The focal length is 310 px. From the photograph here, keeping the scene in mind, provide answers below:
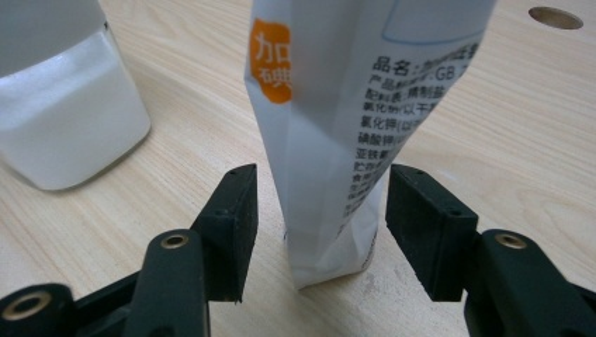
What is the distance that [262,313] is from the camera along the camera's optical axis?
0.127 meters

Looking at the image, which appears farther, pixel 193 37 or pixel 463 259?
pixel 193 37

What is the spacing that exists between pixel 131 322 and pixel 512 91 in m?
0.274

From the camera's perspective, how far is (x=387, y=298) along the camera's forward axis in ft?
0.434

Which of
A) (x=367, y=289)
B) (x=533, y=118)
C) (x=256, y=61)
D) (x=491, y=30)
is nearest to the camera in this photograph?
(x=256, y=61)

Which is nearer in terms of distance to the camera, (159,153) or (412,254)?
(412,254)

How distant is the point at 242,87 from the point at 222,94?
1.5 cm

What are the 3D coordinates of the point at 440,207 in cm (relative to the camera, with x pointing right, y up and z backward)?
(3.4, -0.9, -7.3)

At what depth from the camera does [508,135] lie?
7.83 inches

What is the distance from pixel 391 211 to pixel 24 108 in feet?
0.488

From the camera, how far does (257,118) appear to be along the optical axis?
0.206 ft

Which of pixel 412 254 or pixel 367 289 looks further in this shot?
pixel 367 289

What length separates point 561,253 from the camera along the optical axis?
0.488 ft

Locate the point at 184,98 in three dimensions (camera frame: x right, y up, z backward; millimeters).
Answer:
(-77, 47, -209)

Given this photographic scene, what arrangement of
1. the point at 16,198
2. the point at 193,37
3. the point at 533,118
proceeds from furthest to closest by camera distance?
the point at 193,37 > the point at 533,118 > the point at 16,198

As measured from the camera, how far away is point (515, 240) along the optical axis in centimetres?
6.6

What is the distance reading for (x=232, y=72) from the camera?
0.230 m

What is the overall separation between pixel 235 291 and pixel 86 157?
0.128 m

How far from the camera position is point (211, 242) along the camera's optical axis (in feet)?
0.233

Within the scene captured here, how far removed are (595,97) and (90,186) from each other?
0.346 meters

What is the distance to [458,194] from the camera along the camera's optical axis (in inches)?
6.62

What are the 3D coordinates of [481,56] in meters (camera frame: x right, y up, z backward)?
(0.156, 0.095, -0.257)

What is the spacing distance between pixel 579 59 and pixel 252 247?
0.330 meters
